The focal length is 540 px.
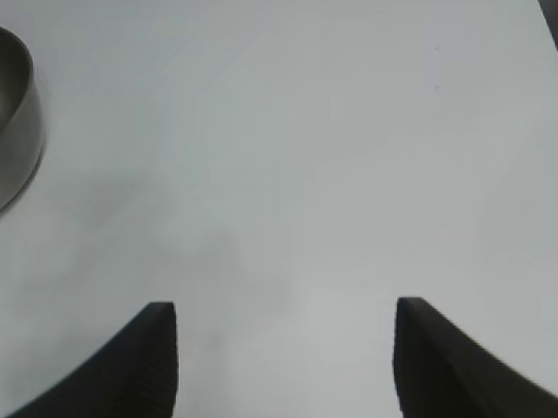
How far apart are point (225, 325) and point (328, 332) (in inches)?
2.75

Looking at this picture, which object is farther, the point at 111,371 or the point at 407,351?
the point at 407,351

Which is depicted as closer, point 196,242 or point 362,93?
point 196,242

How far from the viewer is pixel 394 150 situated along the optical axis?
0.475m

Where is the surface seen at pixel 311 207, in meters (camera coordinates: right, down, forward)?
(0.026, -0.001, 0.434)

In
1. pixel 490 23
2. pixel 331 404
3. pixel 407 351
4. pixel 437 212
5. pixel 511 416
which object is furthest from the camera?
pixel 490 23

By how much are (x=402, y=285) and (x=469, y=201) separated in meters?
0.101

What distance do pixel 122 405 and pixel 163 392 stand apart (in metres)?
0.025

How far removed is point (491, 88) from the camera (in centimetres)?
52.9

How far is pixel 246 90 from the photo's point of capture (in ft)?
1.740

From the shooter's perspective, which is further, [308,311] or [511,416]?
[308,311]

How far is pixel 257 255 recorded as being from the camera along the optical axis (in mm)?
404

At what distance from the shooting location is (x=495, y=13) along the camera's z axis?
2.023 feet

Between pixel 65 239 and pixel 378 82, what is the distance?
0.325 m

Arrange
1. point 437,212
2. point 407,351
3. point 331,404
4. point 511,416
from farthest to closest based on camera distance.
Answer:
point 437,212
point 331,404
point 407,351
point 511,416

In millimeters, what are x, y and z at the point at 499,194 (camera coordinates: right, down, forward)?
(177, -12, 442)

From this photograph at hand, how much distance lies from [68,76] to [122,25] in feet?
0.329

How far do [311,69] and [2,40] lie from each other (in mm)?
282

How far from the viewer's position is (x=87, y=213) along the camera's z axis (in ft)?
1.413

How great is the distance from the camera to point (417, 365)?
0.105 m

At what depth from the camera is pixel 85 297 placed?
15.06 inches

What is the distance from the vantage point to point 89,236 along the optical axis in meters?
0.416

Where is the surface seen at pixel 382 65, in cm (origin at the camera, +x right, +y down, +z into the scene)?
(10.6, -14.8, 55.6)
